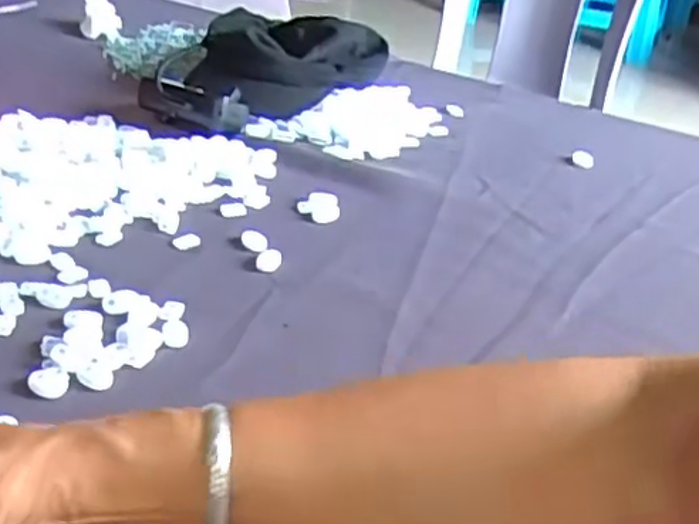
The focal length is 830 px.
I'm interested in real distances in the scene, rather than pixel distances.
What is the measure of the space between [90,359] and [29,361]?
3.9 centimetres

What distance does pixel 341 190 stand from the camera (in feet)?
2.281

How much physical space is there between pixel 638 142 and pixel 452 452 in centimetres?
62.3

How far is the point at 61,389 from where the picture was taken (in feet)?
1.508

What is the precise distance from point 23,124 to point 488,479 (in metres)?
0.594

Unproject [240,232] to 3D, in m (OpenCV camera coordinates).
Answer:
(-0.080, -0.020, 0.622)

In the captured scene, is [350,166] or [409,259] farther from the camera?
[350,166]

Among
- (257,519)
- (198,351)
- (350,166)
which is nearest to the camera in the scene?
(257,519)

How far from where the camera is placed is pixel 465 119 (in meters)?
0.871

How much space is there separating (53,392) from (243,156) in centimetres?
32.2

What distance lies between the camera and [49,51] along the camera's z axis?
0.919m

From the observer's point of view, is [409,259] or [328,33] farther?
[328,33]

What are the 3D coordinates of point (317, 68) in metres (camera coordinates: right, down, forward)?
(-0.030, -0.181, 0.826)

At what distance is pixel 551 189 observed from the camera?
73.5 centimetres

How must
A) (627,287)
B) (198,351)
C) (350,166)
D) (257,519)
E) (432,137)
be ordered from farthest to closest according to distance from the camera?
(432,137) → (350,166) → (627,287) → (198,351) → (257,519)

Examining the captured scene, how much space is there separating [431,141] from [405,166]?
0.259 ft

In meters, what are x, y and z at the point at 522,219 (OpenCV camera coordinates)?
(0.141, -0.032, 0.682)

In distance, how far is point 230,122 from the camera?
0.746 metres

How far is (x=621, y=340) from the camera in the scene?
56.2 cm

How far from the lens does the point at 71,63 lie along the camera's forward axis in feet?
2.988

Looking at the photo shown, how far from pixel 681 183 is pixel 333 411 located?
0.564m

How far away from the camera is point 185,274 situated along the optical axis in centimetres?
57.2

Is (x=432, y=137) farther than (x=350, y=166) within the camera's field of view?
Yes
